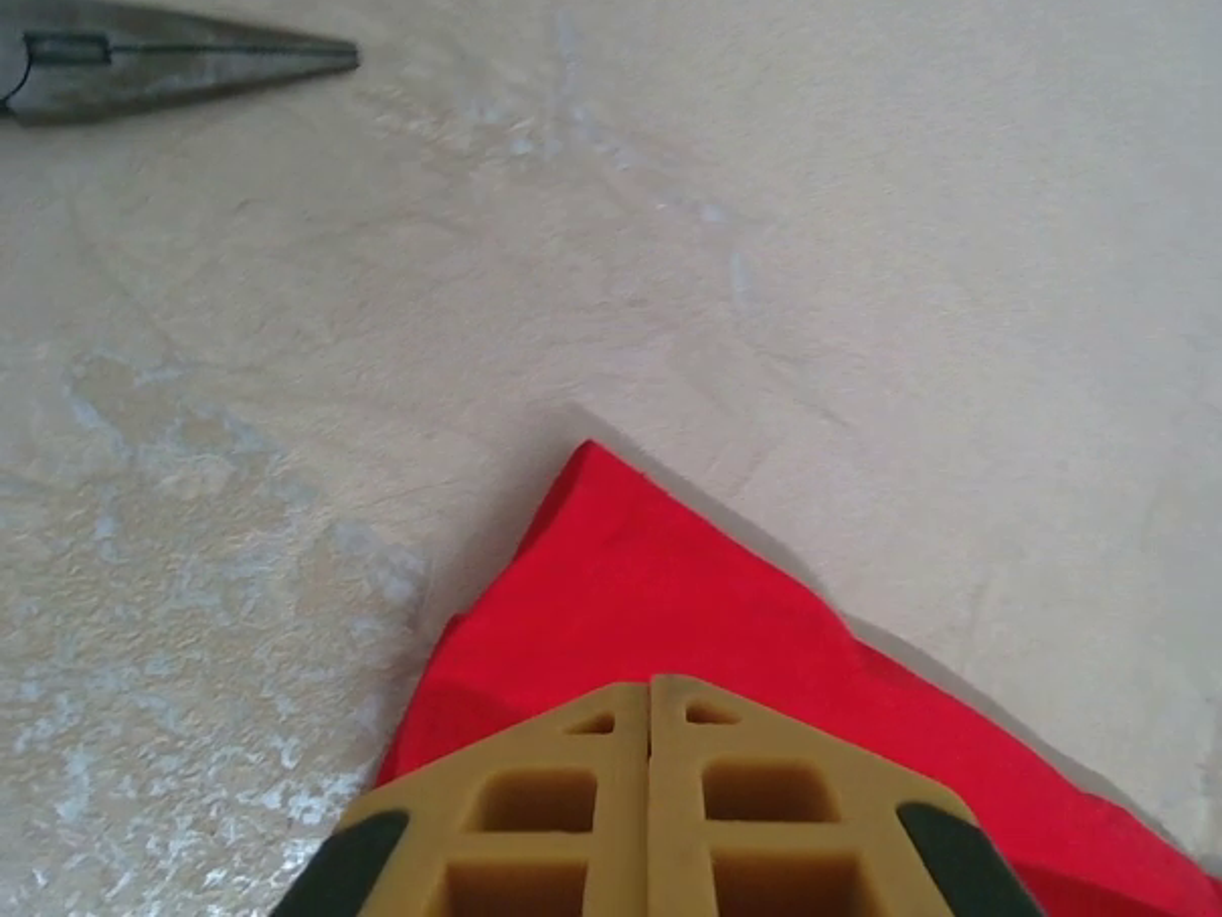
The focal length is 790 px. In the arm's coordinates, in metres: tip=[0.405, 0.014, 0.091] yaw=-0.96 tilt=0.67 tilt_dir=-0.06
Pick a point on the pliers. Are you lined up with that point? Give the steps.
Pliers: pixel (83, 57)
Where the gripper would land if lowered straight down: (498, 618)
Gap right in the picture ≈ -0.070 m
Gap up in the picture ≈ 0.094 m
Picture right, in the arm's axes = (cos(yaw), sin(yaw)) = (cos(-0.96), sin(-0.96)) = (0.574, -0.819)
Picture up, in the arm's axes = (-sin(yaw), cos(yaw)) = (0.819, 0.574)
Move = gap right * picture right + gap up * picture up = -0.070 * (0.574, -0.819) + 0.094 * (0.819, 0.574) = (0.037, 0.111) m
Target = tip + move = (0.405, 0.014) + (0.037, 0.111) = (0.442, 0.125) m
Distance to move = sqrt(0.037^2 + 0.111^2) = 0.117 m
Lined up (within 0.02 m)? 0.117 >= 0.02, so no
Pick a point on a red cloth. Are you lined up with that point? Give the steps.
Red cloth: pixel (622, 588)
Where the gripper would land if lowered straight down: (498, 618)
Gap right in the picture ≈ 0.027 m
Gap up in the picture ≈ 0.004 m
Picture right, in the arm's axes = (cos(yaw), sin(yaw)) = (cos(-0.96), sin(-0.96)) = (0.574, -0.819)
Picture up, in the arm's axes = (-sin(yaw), cos(yaw)) = (0.819, 0.574)
Move = gap right * picture right + gap up * picture up = 0.027 * (0.574, -0.819) + 0.004 * (0.819, 0.574) = (0.019, -0.020) m
Target = tip + move = (0.405, 0.014) + (0.019, -0.020) = (0.424, -0.006) m
Distance to move = sqrt(0.019^2 + (-0.020)^2) = 0.028 m
Lined up (within 0.02 m)? 0.028 >= 0.02, so no
